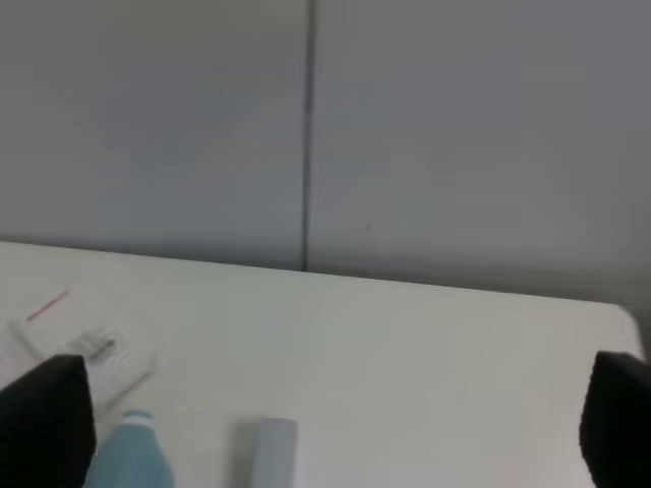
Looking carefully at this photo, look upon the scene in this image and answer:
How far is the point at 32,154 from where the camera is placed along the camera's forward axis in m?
0.65

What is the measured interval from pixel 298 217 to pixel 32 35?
1.016 feet

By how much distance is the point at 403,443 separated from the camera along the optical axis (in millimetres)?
601

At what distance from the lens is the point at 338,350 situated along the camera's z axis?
2.170 feet

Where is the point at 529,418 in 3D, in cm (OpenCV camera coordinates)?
(20.7, 17.1, 61.9)

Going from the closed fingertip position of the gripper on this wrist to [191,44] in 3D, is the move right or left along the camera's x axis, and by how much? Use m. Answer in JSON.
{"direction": "left", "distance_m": 0.117}

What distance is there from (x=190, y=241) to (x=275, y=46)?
0.30m

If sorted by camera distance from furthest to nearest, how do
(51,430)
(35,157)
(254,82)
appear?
(35,157), (254,82), (51,430)

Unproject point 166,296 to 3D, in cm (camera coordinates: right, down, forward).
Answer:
(-17.8, 5.5, 69.9)

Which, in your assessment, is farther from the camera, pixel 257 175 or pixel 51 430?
pixel 257 175

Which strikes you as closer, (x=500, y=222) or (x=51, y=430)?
(x=51, y=430)

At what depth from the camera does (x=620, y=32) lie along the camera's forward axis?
0.48 m

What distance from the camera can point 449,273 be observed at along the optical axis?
747 millimetres

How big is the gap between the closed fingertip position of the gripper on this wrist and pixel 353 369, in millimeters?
538

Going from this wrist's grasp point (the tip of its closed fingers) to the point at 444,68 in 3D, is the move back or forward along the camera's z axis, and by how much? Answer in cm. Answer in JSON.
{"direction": "forward", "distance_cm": 40.3}

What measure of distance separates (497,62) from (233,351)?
38.6 cm

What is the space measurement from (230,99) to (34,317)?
329mm

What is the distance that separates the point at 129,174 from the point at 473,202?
36.6 cm

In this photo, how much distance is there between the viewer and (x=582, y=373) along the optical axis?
65.1cm

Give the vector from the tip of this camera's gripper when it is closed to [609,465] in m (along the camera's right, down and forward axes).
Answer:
(0.048, 0.009, -0.007)

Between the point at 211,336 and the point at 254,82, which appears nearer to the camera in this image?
the point at 254,82

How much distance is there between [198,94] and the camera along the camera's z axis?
22.30 inches

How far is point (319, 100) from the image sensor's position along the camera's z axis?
56.0cm

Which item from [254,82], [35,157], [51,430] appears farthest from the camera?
[35,157]

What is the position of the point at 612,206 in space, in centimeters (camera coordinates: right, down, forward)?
(29.8, -4.2, 63.6)

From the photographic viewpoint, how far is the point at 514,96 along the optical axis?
0.54m

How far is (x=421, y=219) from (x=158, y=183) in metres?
0.29
